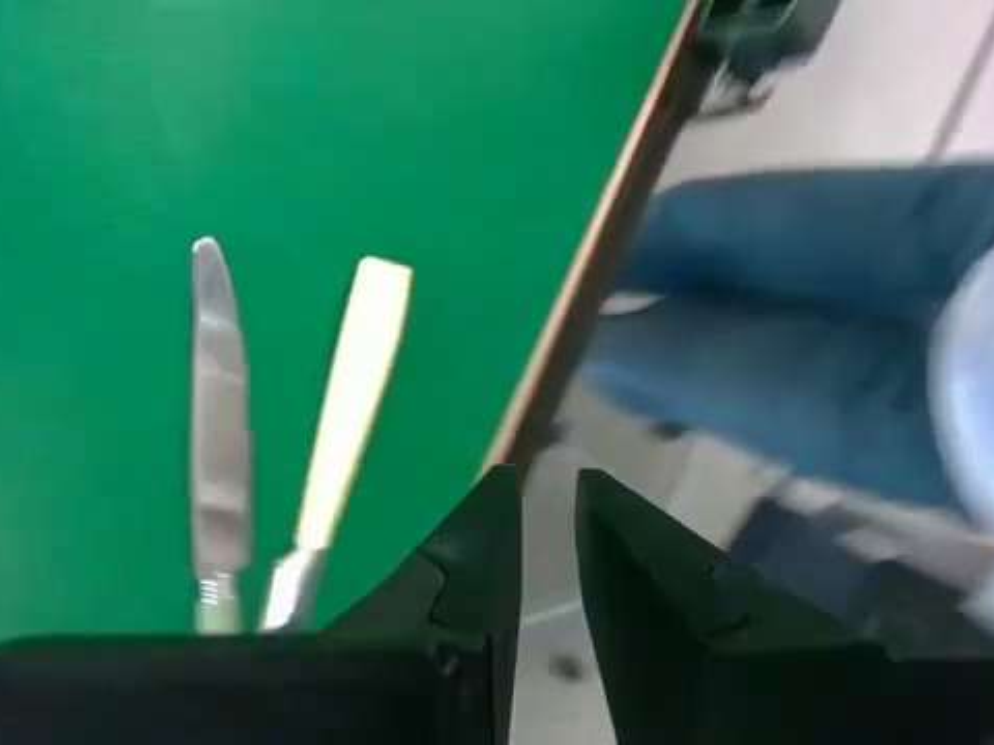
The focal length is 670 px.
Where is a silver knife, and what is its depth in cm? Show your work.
Location: (222, 435)
Opposite edges: (191, 435), (249, 435)
Size in pixels = 249 - 191 = 58 px
True size ≈ 1.9 cm
Distance = focal length × true size / size in pixels = 670 × 1.9 / 58 = 21.9 cm
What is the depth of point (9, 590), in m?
0.21
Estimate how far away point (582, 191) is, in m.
0.29
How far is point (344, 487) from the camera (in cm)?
26.4
